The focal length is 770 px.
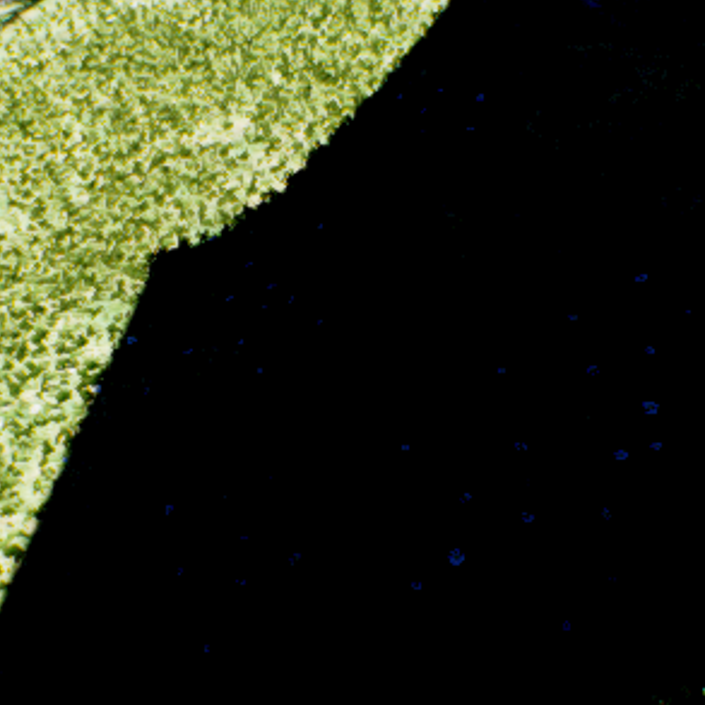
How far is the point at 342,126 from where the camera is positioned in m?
8.71

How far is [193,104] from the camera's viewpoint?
33.0 feet

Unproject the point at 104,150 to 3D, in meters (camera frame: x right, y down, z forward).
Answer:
(-3.31, -2.67, 10.00)

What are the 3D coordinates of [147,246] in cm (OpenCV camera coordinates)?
(-219, -111, 799)

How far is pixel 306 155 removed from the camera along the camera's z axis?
837 cm

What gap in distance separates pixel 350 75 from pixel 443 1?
207 cm

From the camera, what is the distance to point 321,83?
9636 millimetres

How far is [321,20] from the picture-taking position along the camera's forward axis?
36.5 feet

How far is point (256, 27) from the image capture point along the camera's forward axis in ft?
37.5

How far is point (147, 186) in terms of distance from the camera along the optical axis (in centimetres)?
895

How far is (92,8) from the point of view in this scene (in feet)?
45.4

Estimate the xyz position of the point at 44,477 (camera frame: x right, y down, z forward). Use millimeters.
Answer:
(-2408, 970, 5798)

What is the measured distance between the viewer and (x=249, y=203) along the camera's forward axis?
8166mm
